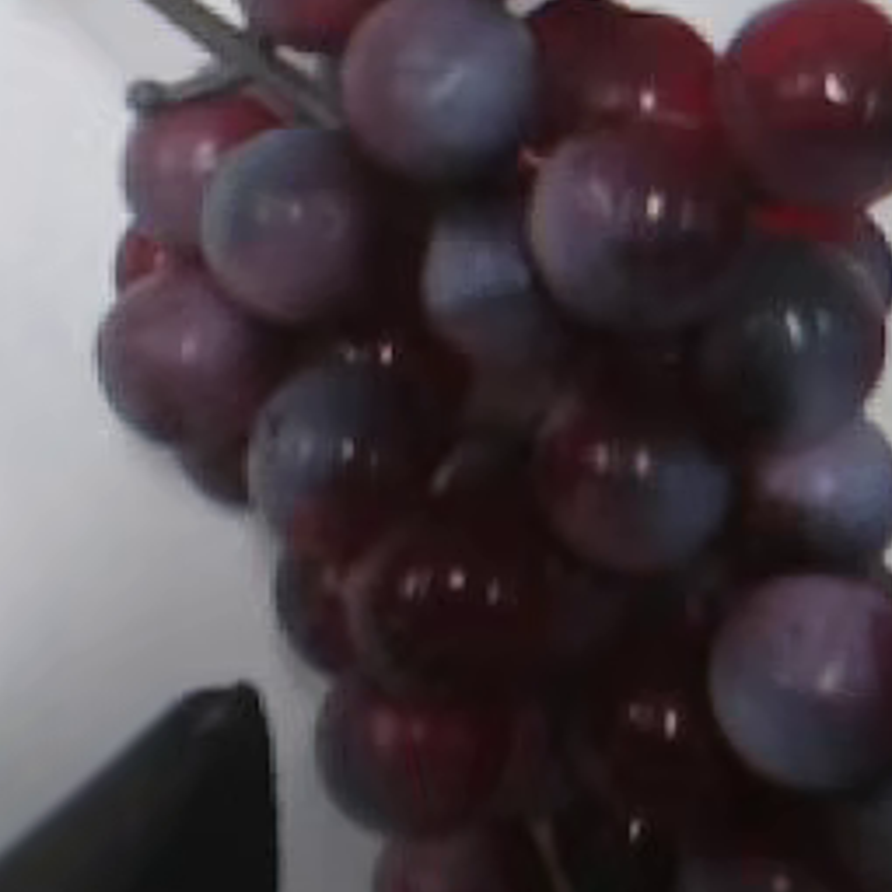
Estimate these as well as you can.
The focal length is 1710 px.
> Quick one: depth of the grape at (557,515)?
15.2 centimetres
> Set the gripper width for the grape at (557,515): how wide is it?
1.7 centimetres
